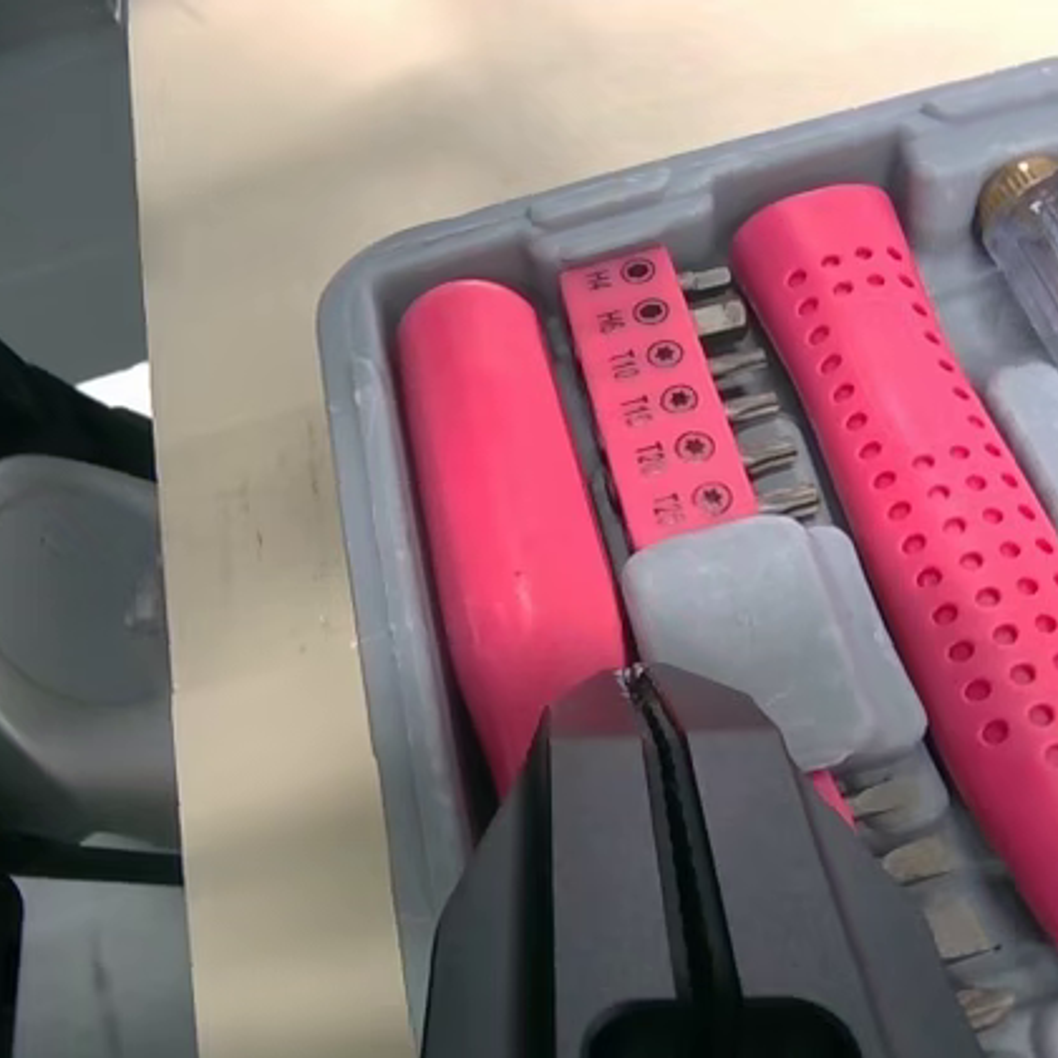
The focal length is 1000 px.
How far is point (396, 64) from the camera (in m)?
0.189
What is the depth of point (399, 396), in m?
0.140
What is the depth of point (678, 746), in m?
0.079
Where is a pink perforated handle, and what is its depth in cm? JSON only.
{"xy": [1031, 699], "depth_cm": 10.7}
